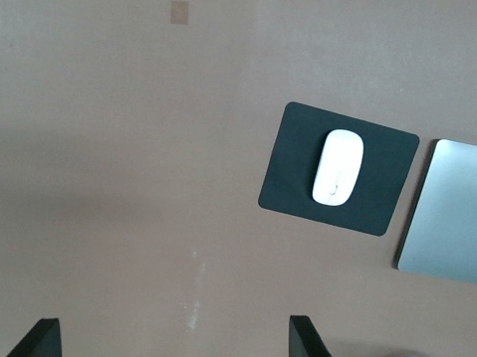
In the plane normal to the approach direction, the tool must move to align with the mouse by 21.1 centimeters to the right and 6.6 centimeters up.
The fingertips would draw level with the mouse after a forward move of 39.0 centimeters.
